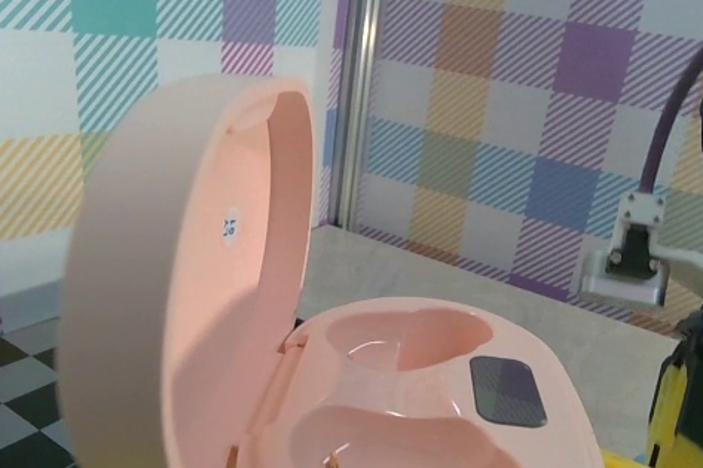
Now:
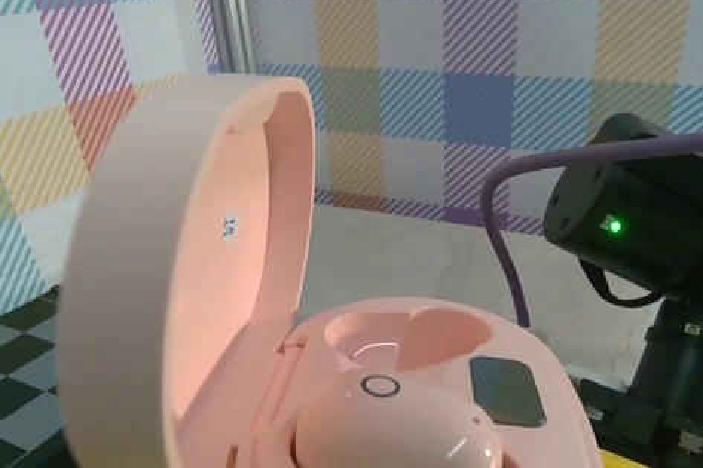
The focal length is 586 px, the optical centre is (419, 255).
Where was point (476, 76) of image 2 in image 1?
[565, 165]
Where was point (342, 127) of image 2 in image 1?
[432, 185]
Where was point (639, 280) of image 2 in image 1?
moved
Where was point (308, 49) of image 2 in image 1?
[418, 113]
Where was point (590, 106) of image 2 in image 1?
[663, 209]
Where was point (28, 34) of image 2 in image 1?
[211, 59]
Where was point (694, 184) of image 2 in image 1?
moved
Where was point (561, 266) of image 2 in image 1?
[620, 343]
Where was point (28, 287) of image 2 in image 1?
hidden
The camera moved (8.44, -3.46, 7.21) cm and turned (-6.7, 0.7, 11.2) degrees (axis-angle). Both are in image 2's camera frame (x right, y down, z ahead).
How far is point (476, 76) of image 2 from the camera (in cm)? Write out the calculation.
Match in image 1: (565, 165)
Lens distortion: small
Without the rotation = (565, 165) rotated by (6.7, -0.7, -11.2) degrees = (534, 67)
Parallax in x = 534 - 476 = 58 px
Pixels from centre = 534 - 419 = 115 px
Depth = (focal length * move right - pixels from centre * move ahead) / parallax = (586 * 8.44 - 115 * 7.21) / 58 = (4945.84 - 829.15) / 58 = 4116.69 / 58 = 71.0 cm
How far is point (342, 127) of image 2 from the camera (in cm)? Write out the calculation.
Match in image 1: (432, 185)
Lens distortion: small
Without the rotation = (432, 185) rotated by (6.7, -0.7, -11.2) degrees = (404, 114)
Parallax in x = 404 - 342 = 62 px
Pixels from centre = 404 - 419 = -15 px
Depth = (focal length * move right - pixels from centre * move ahead) / parallax = (586 * 8.44 - (-15) * 7.21) / 62 = (4945.84 - (-108.15)) / 62 = 5053.99 / 62 = 81.5 cm
